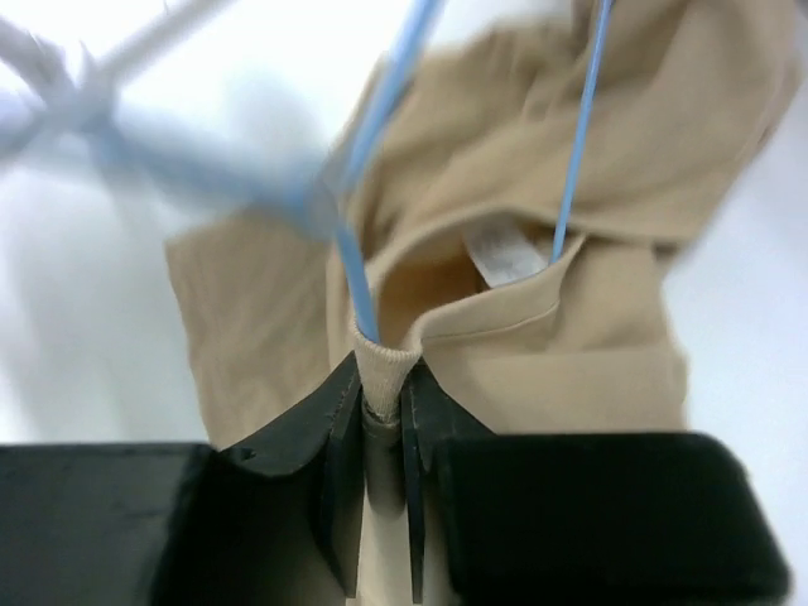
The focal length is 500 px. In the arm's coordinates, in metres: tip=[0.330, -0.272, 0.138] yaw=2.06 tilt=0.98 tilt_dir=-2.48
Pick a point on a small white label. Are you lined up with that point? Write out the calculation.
Small white label: at (503, 255)
Where the gripper would land if lowered vertically: (456, 355)
Offset right in the image: about 0.031 m
Offset up in the image: about 0.047 m
Image right, in the arm's axes = (cos(yaw), sin(yaw)) = (cos(2.06), sin(2.06)) = (-0.470, 0.883)
Image up, in the arm's axes = (-sin(yaw), cos(yaw)) = (-0.883, -0.470)
Move = offset right * image right + offset up * image up = 0.031 * (-0.470, 0.883) + 0.047 * (-0.883, -0.470) = (-0.056, 0.005) m
Goal = tip + move = (0.330, -0.272) + (-0.056, 0.005) = (0.274, -0.267) m
Distance to move = sqrt((-0.056)^2 + 0.005^2) = 0.056 m
Lined up (within 0.02 m)? 0.056 >= 0.02, so no
